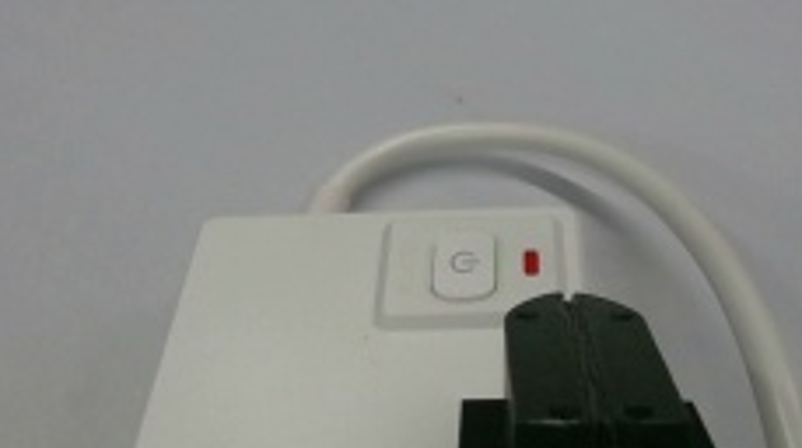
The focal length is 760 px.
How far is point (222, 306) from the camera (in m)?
0.16
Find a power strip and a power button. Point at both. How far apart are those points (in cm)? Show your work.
Power strip: pixel (337, 337), depth: about 15.0 cm
Power button: pixel (464, 278), depth: about 15.4 cm
Gap across the image: about 2.7 cm
Depth gap = 15.4 - 15.0 = 0.4 cm
Straight-line distance = sqrt(gap across the image^2 + depth gap^2) = sqrt(2.7^2 + 0.4^2) = 2.7 cm
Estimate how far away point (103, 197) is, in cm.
21.0
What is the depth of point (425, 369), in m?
0.14
